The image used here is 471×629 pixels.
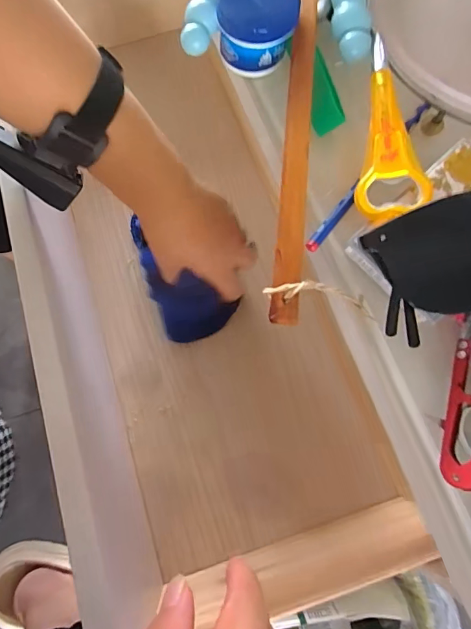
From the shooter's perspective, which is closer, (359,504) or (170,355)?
(359,504)

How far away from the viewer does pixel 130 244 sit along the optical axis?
44.8cm

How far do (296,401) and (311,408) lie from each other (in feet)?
0.053

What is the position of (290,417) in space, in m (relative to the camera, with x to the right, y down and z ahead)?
(0.053, 0.100, 0.454)

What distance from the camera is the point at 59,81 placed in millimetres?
212

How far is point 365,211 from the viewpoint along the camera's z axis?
0.235 metres

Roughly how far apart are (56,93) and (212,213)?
14.8cm

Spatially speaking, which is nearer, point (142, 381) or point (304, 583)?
point (304, 583)

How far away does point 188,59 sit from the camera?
1.905ft

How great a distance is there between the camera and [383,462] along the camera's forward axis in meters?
0.428

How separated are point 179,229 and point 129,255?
14.6 cm

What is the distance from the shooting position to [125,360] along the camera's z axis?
1.470 ft

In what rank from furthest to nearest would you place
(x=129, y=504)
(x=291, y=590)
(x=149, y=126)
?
1. (x=129, y=504)
2. (x=291, y=590)
3. (x=149, y=126)

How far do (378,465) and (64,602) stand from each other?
14.97 inches

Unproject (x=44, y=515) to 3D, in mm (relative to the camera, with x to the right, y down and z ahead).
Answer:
(-289, 298, 656)

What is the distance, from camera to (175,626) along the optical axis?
0.196 metres

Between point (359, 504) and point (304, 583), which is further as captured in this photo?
point (359, 504)

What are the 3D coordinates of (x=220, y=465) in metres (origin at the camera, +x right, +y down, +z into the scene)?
(-0.017, 0.142, 0.432)

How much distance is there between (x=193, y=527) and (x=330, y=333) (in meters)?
0.228

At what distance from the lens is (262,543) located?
1.299 ft

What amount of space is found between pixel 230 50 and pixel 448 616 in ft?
1.997

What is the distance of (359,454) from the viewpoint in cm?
43.3

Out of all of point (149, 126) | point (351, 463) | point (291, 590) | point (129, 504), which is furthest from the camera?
point (351, 463)
